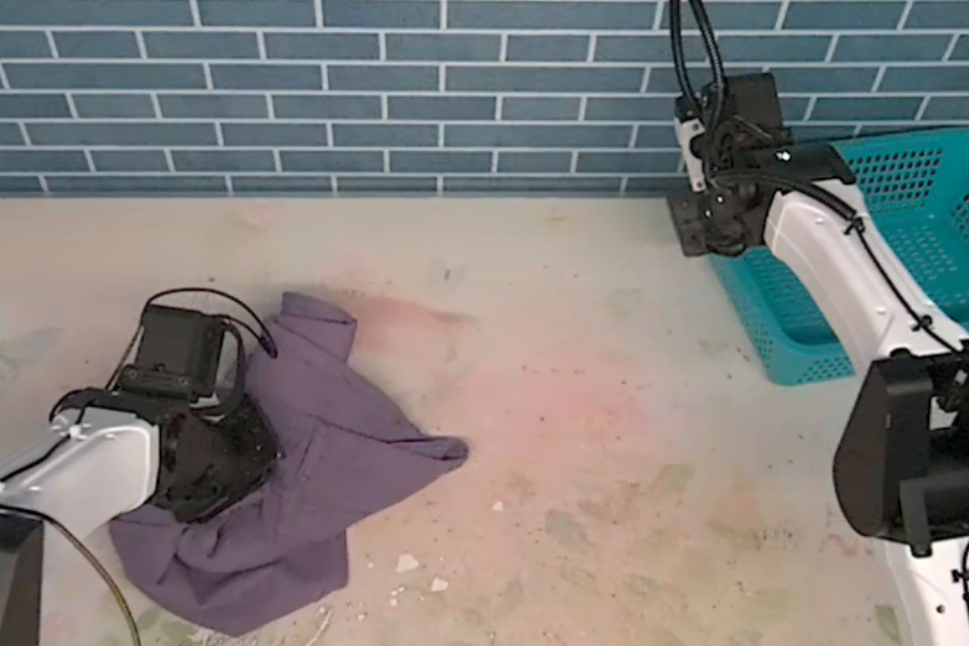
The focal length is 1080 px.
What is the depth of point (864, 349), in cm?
68.3
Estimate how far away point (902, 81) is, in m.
1.15
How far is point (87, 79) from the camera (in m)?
1.15
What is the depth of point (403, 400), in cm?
105.2
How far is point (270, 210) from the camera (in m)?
1.23
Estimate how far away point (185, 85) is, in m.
1.16
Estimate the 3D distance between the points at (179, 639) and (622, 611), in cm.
37.7
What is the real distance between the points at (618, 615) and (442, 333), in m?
0.34
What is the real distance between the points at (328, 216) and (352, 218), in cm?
2.9
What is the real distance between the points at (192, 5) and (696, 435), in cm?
65.4
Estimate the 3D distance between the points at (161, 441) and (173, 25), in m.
0.55
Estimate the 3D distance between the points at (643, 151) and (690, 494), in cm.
41.1
